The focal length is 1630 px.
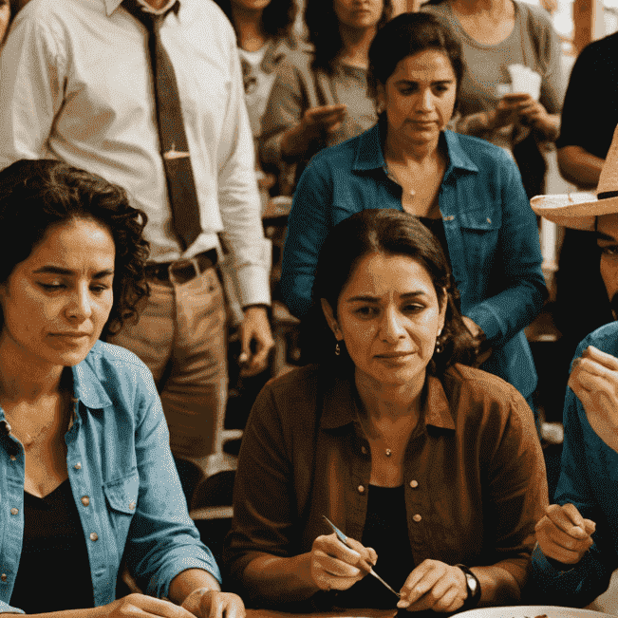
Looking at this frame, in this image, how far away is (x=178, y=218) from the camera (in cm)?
401

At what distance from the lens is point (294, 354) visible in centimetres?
564

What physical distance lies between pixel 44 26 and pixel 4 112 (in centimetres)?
23

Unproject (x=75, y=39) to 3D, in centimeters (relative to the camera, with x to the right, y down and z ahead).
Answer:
(-56, -64, 391)

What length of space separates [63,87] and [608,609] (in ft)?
7.25

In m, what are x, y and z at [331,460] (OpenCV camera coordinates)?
(0.04, 0.27, 2.88)

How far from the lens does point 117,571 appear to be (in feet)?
8.57

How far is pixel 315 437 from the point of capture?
2.89m

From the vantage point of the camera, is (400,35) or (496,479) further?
(400,35)

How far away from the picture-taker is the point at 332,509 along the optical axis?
9.43ft

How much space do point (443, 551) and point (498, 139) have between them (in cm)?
233

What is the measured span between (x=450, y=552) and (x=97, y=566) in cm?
65

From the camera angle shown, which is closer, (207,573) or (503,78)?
(207,573)

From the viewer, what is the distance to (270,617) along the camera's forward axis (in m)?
2.54

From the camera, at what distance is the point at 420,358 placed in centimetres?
283

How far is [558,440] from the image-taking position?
4.03m

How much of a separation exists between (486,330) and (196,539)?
4.32ft

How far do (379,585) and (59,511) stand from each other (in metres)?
0.57

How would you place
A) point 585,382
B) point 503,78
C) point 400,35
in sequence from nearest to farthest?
point 585,382 → point 400,35 → point 503,78

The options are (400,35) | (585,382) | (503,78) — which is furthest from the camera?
(503,78)

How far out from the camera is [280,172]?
5533 millimetres

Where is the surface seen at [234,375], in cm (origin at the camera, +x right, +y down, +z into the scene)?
(-23, 21, 516)

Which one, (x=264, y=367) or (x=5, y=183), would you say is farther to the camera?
(x=264, y=367)
